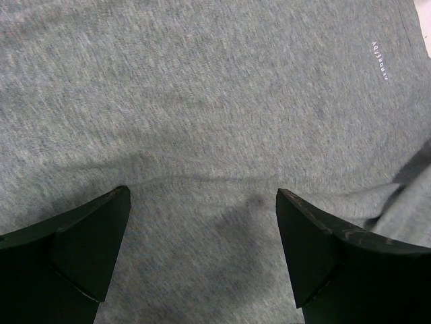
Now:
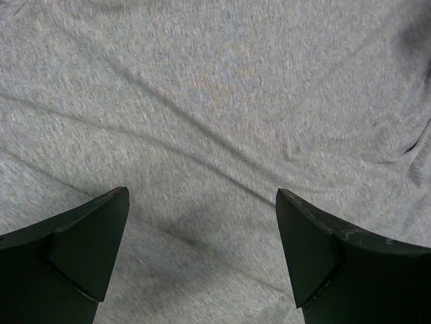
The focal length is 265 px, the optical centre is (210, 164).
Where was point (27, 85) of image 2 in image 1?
out of view
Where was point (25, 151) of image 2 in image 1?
out of view
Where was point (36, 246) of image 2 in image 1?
on the gripper
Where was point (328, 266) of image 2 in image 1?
on the gripper
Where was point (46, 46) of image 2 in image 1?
out of view
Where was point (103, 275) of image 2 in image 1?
on the gripper
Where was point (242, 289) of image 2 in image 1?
out of view
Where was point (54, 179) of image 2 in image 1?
out of view
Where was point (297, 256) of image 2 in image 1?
on the gripper
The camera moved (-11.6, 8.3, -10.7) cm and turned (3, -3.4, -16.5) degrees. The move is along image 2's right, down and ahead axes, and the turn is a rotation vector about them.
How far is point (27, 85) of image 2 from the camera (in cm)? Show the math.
Match in image 1: out of view, so can't triangulate
Estimated depth ≈ 18.9 cm
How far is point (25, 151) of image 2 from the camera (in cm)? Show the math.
Match in image 1: out of view, so can't triangulate
Estimated depth ≈ 19.1 cm
